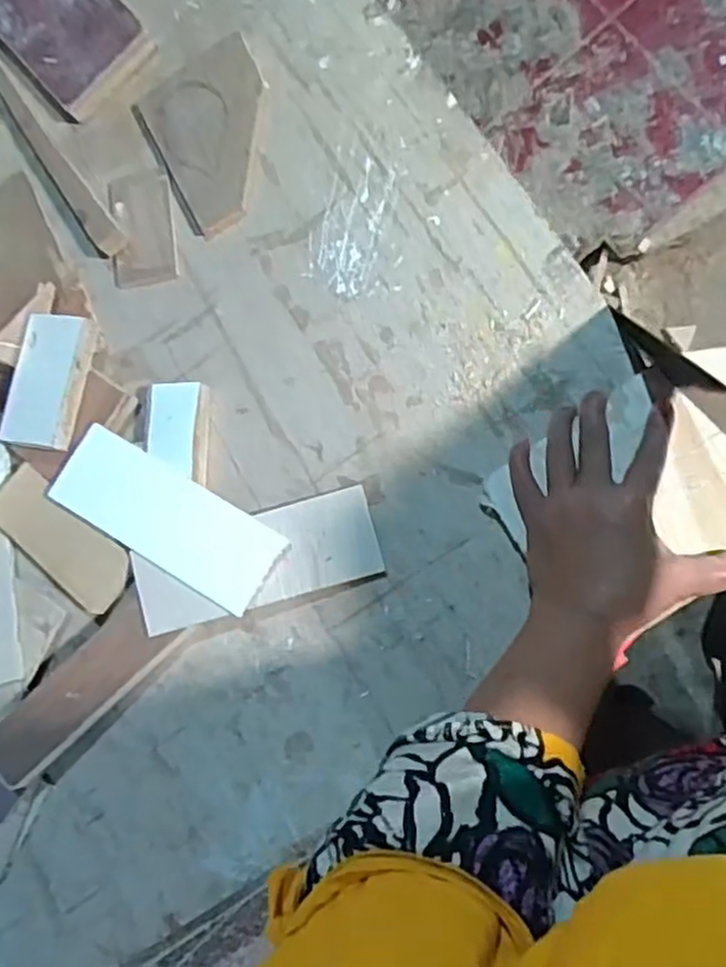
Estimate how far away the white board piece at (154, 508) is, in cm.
54.1
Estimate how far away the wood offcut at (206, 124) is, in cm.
58.0
